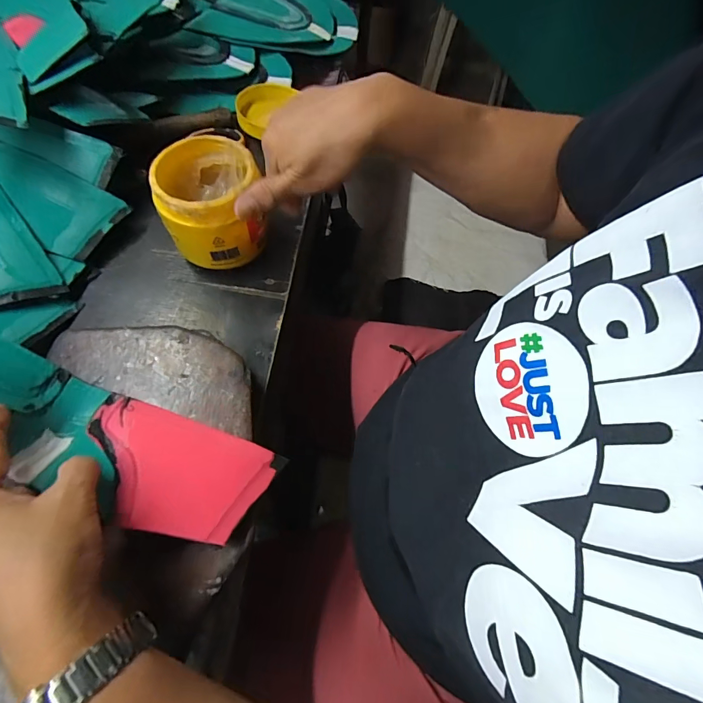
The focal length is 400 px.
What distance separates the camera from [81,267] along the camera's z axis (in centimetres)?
38.2

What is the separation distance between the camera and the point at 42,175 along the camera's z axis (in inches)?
14.99

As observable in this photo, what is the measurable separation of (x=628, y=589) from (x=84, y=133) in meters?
0.520

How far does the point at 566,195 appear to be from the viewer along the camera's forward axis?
311 mm

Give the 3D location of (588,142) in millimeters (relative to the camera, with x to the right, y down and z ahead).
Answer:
(165, -145, 278)

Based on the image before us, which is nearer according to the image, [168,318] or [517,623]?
[517,623]

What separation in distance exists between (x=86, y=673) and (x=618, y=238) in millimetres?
313

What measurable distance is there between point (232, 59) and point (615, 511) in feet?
2.061

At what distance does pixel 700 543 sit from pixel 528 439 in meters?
0.088

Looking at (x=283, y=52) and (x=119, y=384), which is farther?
(x=283, y=52)

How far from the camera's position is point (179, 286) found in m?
0.393

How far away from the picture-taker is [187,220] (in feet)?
1.098

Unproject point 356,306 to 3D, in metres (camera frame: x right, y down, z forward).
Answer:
(0.012, -0.098, 0.873)

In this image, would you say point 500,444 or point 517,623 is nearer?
point 517,623

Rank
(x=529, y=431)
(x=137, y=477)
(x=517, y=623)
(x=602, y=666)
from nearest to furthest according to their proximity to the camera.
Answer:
(x=602, y=666)
(x=517, y=623)
(x=529, y=431)
(x=137, y=477)

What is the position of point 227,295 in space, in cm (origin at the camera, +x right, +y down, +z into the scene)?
(-12.1, -5.4, 39.1)

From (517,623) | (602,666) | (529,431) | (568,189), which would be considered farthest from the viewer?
(568,189)

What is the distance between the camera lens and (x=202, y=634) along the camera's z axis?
10.57 inches

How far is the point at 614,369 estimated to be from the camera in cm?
17.9

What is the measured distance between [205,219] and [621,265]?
11.70 inches

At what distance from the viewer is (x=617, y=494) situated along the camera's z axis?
0.535 ft

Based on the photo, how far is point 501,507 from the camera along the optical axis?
20.1 centimetres

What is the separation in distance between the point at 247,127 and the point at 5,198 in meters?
0.252
